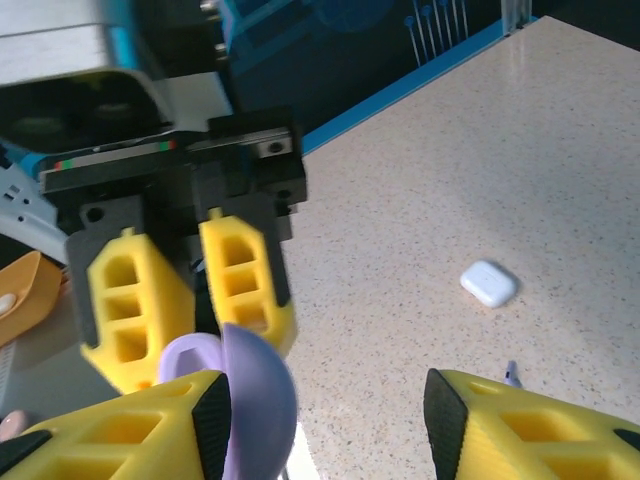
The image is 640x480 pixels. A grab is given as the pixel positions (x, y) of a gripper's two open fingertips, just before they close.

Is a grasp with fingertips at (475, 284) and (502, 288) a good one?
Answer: No

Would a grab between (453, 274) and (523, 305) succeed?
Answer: Yes

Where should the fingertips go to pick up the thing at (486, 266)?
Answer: [[468, 304], [506, 269]]

